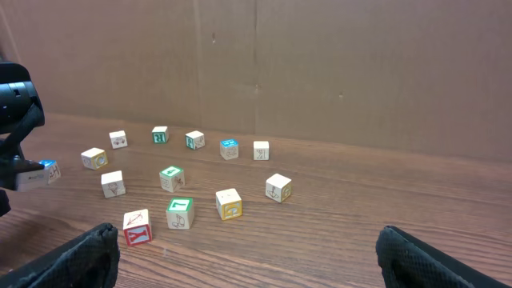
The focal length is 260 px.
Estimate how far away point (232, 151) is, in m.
0.536
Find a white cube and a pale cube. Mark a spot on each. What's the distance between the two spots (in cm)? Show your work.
White cube: at (278, 191), depth ≈ 40.1 cm
Pale cube: at (180, 209), depth ≈ 34.4 cm
Gap in the image plane ≈ 13.5 cm
Depth gap = 40.1 - 34.4 = 5.7 cm
Total distance = √(gap in the image plane² + depth gap²) = √(13.5² + 5.7²) = 14.7 cm
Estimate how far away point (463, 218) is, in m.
0.376
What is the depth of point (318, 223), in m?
0.366
